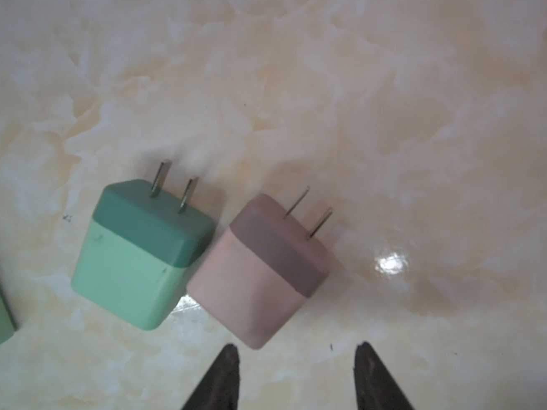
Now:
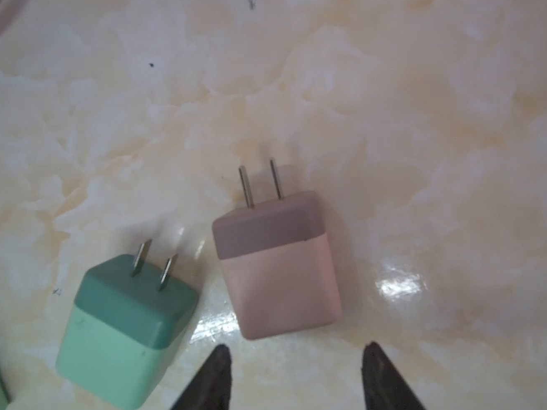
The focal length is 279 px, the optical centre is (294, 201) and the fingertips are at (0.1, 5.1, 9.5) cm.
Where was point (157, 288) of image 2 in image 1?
[176, 211]
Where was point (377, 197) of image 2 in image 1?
[401, 131]
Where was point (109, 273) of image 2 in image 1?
[128, 192]
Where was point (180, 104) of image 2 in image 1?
[203, 22]
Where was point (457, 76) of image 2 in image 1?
[491, 9]
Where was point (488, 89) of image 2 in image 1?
[520, 25]
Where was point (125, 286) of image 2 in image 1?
[145, 204]
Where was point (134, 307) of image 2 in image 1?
[156, 223]
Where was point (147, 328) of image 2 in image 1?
[169, 245]
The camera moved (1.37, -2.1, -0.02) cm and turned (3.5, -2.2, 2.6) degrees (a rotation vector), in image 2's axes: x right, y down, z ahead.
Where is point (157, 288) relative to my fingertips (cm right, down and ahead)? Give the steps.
In image 1: (176, 211)
Lens distortion: small, but non-square pixels can throw off triangulation
Estimated depth: about 11.8 cm
Right of the camera: about -5.8 cm
Down from the camera: about 3.4 cm
From the fingertips = (right, down, depth) - fingertips = (-5.8, 3.4, 11.8) - (0.1, 5.1, 9.5) = (-5.9, -1.7, 2.3) cm
Would the fingertips close on that exact spot? no
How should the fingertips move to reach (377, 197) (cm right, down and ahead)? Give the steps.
In image 1: (401, 131)
Lens distortion: small, but non-square pixels can throw off triangulation
Estimated depth: about 12.1 cm
Right of the camera = (x - centre x) * depth / focal length = (377 - 294) * 12.1 / 279 = 3.6 cm
Down from the camera = (y - centre y) * depth / focal length = (197 - 201) * 12.1 / 279 = -0.2 cm
From the fingertips = (right, down, depth) - fingertips = (3.6, -0.2, 12.1) - (0.1, 5.1, 9.5) = (3.5, -5.3, 2.6) cm
Would the fingertips close on that exact spot? no
